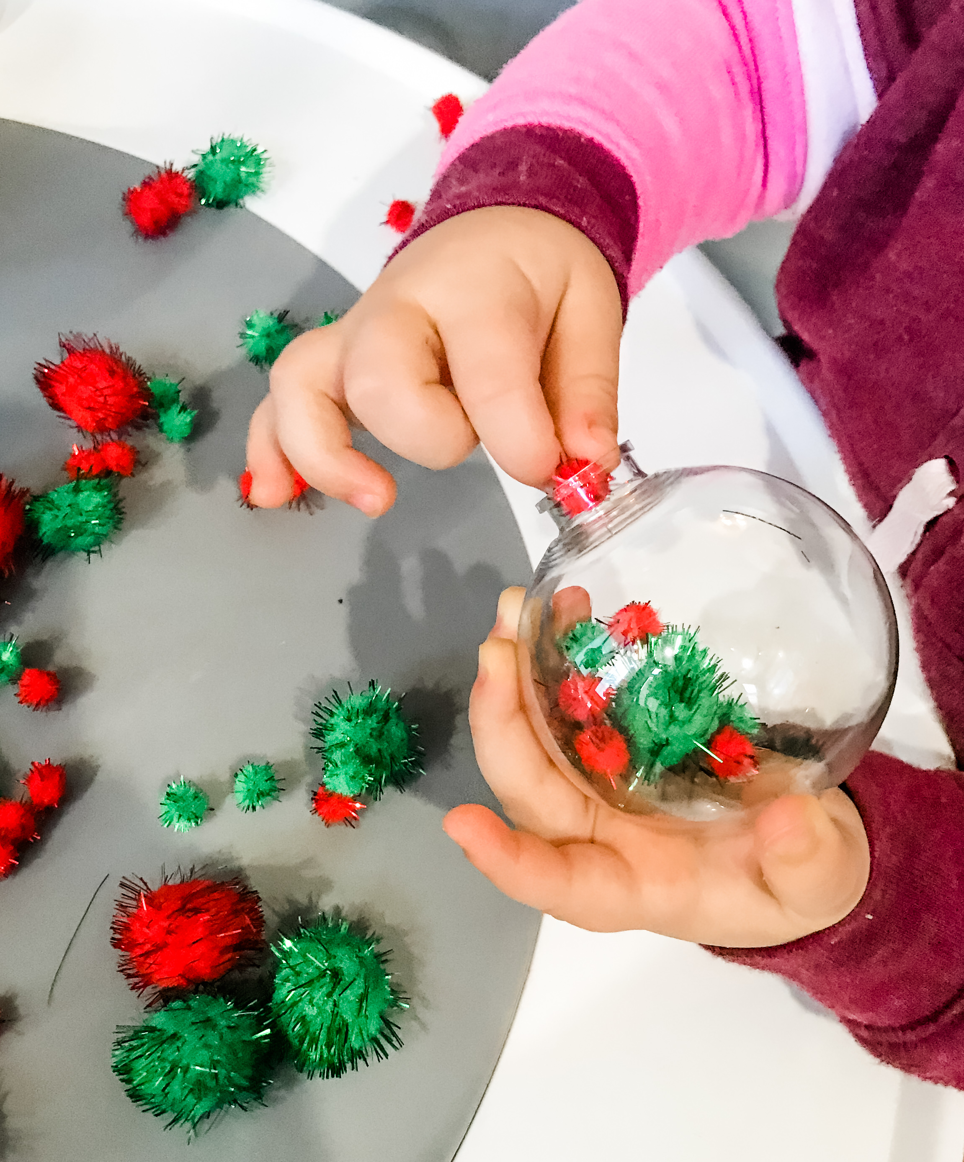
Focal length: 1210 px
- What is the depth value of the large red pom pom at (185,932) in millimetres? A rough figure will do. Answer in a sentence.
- The camera sees the large red pom pom at (185,932) at a depth of 287 millimeters.
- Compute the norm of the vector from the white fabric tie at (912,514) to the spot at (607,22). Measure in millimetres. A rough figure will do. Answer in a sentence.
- The 3D distance between the white fabric tie at (912,514) and the spot at (607,22) comes to 141 millimeters.
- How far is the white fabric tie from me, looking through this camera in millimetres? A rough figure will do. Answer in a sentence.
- The range from the camera to the white fabric tie is 298 millimeters.
